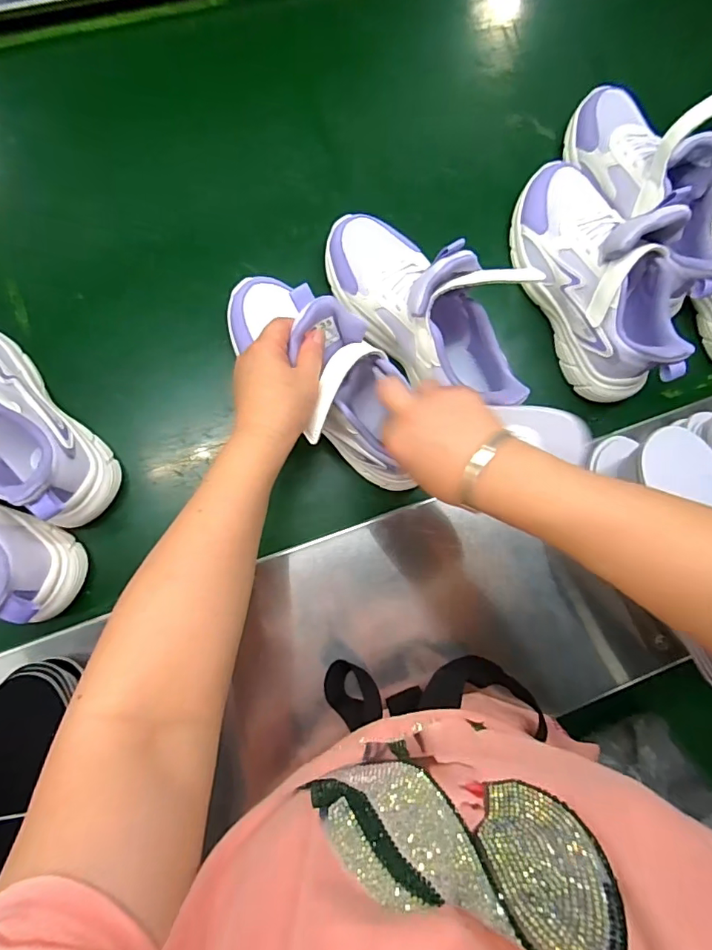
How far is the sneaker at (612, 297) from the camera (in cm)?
46.9
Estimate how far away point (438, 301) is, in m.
0.400
